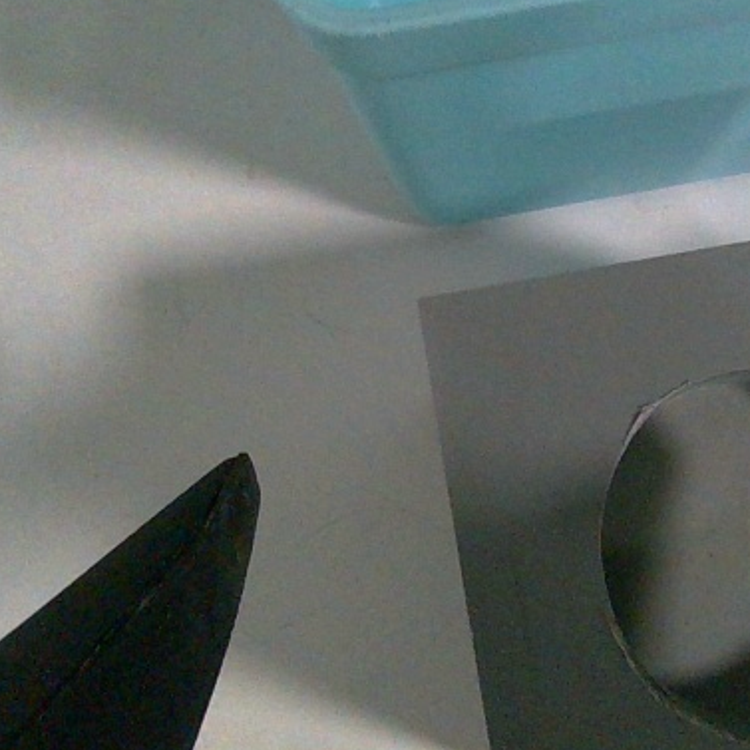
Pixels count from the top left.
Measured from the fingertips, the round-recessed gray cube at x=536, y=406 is 1.3 cm away.
